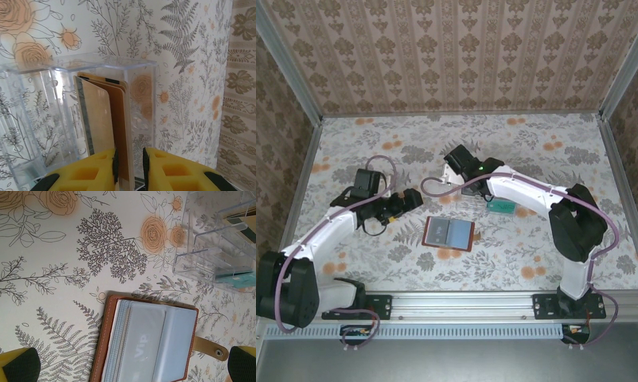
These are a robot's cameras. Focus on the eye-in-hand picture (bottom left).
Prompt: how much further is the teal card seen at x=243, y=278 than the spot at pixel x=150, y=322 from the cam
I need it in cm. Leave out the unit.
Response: 8.0

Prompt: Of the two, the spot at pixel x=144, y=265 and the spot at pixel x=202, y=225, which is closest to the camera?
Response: spot at pixel x=144, y=265

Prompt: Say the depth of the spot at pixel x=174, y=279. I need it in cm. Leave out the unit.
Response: 24.9

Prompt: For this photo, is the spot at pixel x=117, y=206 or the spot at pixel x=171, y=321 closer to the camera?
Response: spot at pixel x=117, y=206

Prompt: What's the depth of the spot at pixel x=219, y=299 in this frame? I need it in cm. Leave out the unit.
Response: 33.0

